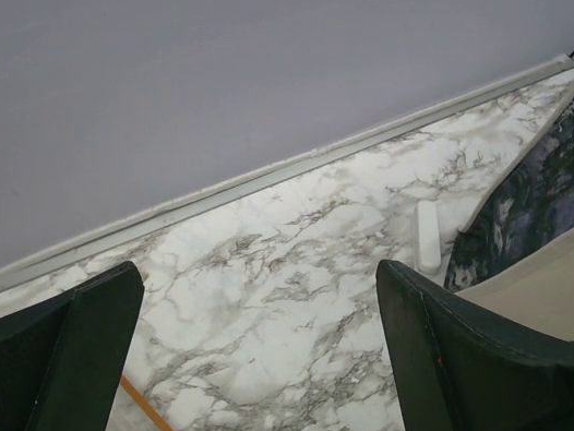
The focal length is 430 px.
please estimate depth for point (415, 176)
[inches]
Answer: Looks like 26.4 in.
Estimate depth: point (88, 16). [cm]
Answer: Its depth is about 39.4 cm.
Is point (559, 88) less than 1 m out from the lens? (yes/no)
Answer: yes
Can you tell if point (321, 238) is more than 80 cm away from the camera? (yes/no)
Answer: no
